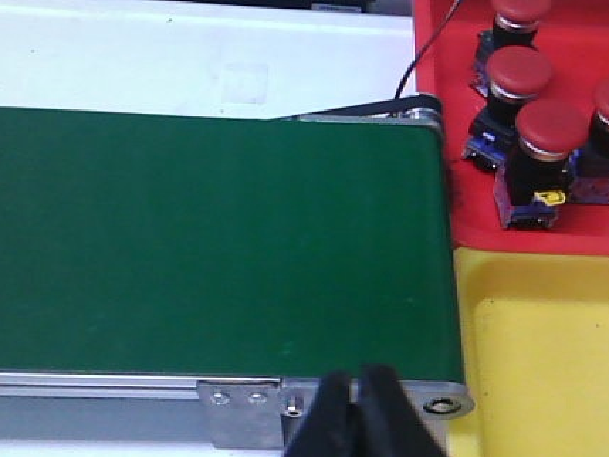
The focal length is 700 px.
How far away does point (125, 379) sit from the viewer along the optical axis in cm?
28.8

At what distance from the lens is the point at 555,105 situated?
1.216 feet

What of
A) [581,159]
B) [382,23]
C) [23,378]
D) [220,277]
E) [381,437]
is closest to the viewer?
[381,437]

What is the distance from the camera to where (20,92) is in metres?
0.49

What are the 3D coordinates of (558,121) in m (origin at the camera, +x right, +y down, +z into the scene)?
(0.134, -0.057, 0.363)

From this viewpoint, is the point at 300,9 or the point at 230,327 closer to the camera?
the point at 230,327

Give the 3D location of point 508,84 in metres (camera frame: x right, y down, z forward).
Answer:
(0.114, -0.080, 0.385)

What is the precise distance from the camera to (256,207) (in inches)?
13.33

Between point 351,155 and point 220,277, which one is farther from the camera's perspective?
point 351,155

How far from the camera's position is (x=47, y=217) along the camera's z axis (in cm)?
33.5

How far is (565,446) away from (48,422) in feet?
0.82

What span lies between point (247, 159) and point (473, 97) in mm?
207

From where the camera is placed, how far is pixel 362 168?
0.35 m

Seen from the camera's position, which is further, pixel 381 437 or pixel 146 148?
pixel 146 148

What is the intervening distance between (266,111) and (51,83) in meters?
0.15

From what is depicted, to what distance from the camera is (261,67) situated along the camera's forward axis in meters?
0.51

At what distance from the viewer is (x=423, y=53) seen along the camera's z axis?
47.0 centimetres

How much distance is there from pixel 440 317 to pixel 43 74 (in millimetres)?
342

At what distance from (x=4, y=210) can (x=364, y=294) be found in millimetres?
171

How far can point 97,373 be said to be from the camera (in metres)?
0.29

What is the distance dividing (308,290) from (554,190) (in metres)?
0.16

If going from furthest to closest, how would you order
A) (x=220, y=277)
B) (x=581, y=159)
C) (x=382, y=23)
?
(x=382, y=23), (x=581, y=159), (x=220, y=277)

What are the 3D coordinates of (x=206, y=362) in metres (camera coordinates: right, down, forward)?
(-0.040, 0.055, 0.290)
